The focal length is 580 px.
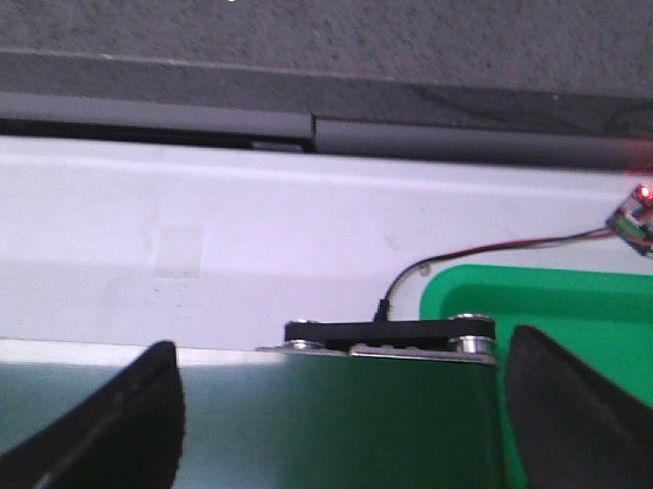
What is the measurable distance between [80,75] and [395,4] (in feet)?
0.72

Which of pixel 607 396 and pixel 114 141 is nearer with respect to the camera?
pixel 607 396

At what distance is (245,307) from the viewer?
0.39 meters

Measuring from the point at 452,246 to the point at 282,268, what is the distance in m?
0.12

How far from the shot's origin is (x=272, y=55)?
0.38m

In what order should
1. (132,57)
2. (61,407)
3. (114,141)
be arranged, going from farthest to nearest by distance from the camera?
(114,141) → (132,57) → (61,407)

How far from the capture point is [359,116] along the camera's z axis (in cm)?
39.9

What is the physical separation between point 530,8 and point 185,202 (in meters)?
0.28

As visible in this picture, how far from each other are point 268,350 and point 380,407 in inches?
2.55

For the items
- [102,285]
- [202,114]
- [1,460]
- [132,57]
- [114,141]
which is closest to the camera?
[1,460]

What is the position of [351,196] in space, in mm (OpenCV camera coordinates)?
(19, -36, 437)

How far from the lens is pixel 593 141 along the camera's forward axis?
0.43 metres

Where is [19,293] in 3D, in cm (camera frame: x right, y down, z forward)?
(-20.3, 3.2, 39.3)

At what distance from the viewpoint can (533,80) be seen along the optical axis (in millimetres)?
370

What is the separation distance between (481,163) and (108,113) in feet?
0.95

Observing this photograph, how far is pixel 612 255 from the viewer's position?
0.41 m

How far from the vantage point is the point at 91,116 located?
444 millimetres

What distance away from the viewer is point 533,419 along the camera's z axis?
0.10m

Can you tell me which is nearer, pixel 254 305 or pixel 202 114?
pixel 254 305

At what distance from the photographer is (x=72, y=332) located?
1.250ft

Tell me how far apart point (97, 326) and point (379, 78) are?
0.797 ft

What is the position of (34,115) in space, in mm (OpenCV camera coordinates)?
(-221, -98, 444)

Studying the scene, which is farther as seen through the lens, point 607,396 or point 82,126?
point 82,126
